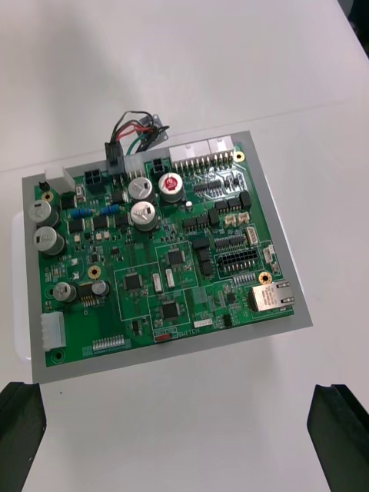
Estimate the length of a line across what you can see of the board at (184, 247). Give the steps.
True size ≈ 17.2 cm
Edges: (40, 275), (268, 231)
Size in pixels = sqrt((268 - 40)^2 + (275 - 231)^2) = 232 px
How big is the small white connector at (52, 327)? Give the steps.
True size ≈ 2.4 cm
Edges: (51, 312), (54, 347)
Size in pixels = sqrt((54 - 51)^2 + (347 - 312)^2) = 35 px
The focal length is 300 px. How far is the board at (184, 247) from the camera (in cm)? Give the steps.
Distance = focal length * true size / size in pixels = 300 * 17.2 / 232 = 22.2 cm
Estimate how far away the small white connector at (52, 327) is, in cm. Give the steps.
Distance = focal length * true size / size in pixels = 300 * 2.4 / 35 = 20.6 cm
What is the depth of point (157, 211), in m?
0.23
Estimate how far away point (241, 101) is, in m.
0.43
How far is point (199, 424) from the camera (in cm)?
31.7
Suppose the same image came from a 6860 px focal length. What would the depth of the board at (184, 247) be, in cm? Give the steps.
Distance = focal length * true size / size in pixels = 6860 * 17.2 / 232 = 508.6 cm
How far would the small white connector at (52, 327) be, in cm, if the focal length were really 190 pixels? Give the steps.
Distance = focal length * true size / size in pixels = 190 * 2.4 / 35 = 13.0 cm
